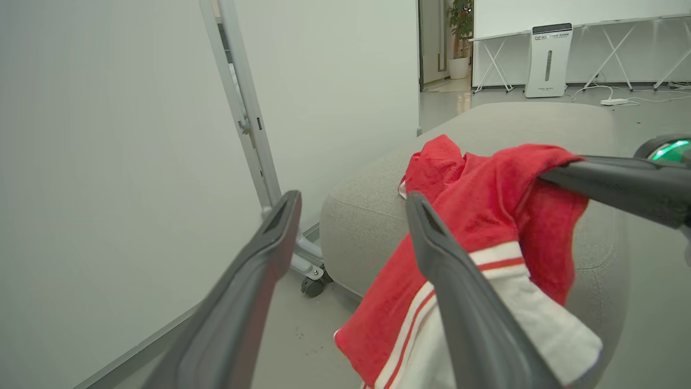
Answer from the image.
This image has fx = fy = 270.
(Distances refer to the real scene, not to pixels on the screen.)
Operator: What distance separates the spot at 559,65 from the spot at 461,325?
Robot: 3682mm
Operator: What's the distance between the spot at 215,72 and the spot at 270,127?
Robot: 195mm
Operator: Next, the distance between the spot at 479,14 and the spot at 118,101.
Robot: 3937mm
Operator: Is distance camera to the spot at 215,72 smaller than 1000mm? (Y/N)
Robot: Y
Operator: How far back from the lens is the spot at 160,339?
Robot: 672mm
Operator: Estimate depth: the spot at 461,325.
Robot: 62mm
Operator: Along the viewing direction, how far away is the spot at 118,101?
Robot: 502mm
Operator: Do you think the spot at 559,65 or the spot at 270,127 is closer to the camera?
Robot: the spot at 270,127
